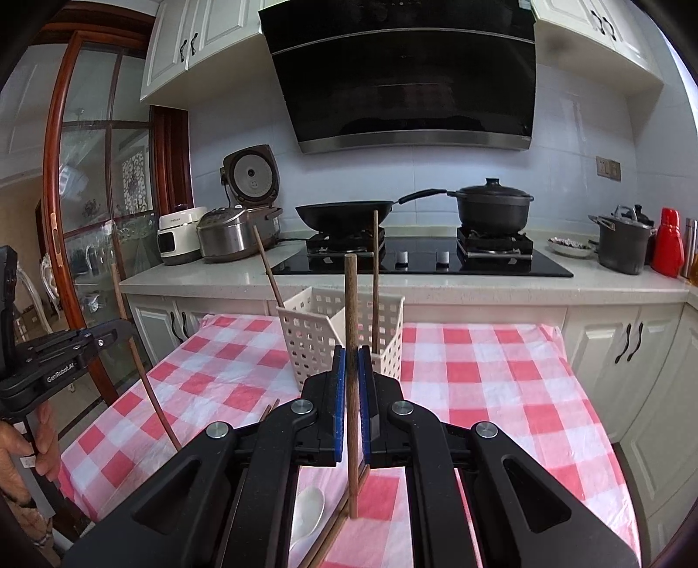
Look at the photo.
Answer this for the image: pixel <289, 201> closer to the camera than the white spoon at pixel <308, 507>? No.
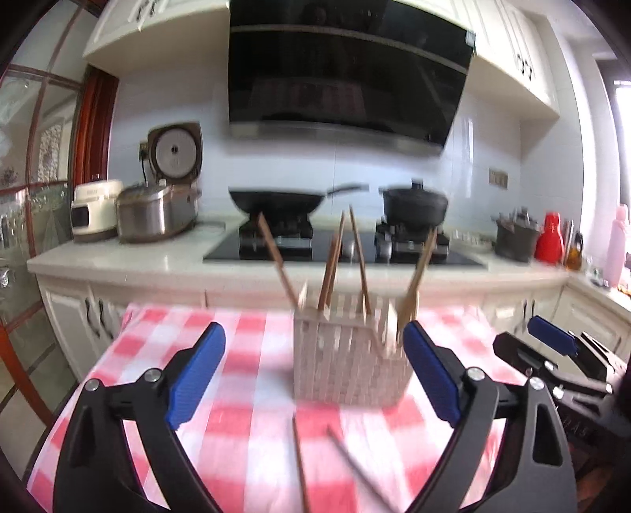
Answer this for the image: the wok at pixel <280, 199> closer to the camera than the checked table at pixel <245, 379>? No.
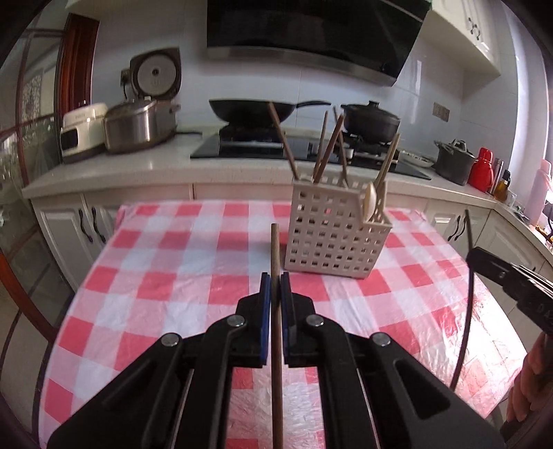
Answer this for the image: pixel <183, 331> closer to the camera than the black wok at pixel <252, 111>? Yes.
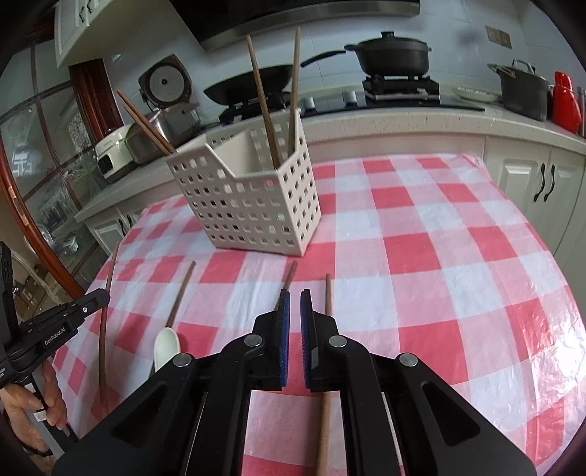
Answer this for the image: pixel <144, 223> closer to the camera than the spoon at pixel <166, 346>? No.
